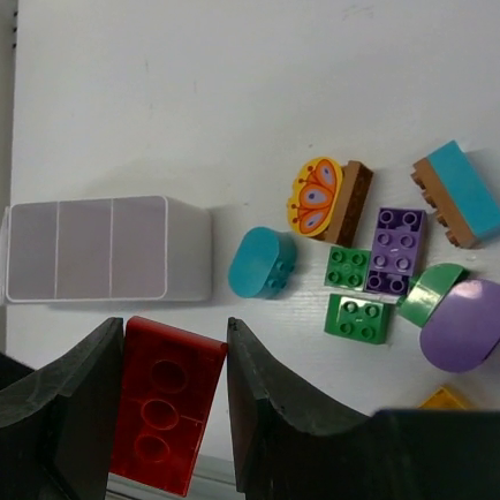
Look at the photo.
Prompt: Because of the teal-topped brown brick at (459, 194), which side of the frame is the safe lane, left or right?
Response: left

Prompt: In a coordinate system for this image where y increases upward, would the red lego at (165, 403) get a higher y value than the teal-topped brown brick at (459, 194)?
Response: no

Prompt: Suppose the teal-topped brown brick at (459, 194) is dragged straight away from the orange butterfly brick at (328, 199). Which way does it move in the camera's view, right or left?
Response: right

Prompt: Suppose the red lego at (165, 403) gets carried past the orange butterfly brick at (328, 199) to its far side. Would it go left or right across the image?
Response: right

